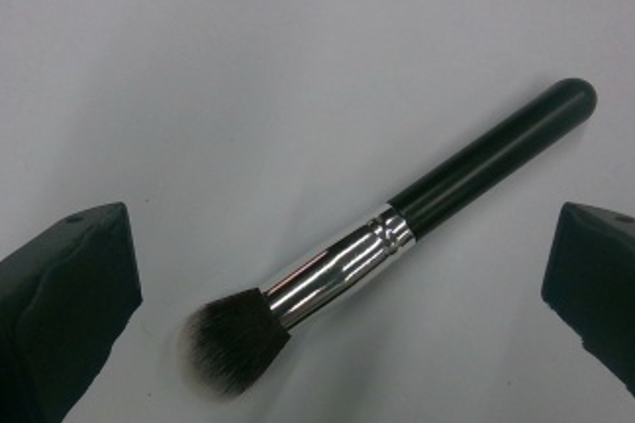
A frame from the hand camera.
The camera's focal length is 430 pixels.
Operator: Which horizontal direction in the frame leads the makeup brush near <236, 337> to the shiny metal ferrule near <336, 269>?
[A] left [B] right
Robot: [B] right
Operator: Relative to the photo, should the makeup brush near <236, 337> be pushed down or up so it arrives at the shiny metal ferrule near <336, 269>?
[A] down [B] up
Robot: [B] up
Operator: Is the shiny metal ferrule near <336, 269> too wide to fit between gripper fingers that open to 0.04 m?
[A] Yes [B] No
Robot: [B] No
